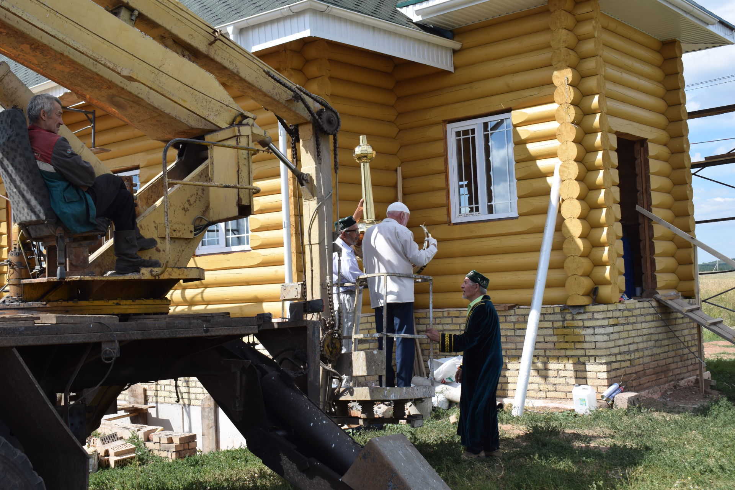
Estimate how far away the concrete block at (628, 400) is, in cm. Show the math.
Endpoints: (613, 400), (640, 400)
Physical size ≈ 33.4 cm
Apparent size = 640 − 613 = 27 px
Focal length ≈ 700 px
Depth = focal length × physical size / apparent size = 700 × 33.4 / 27 = 865.9 cm
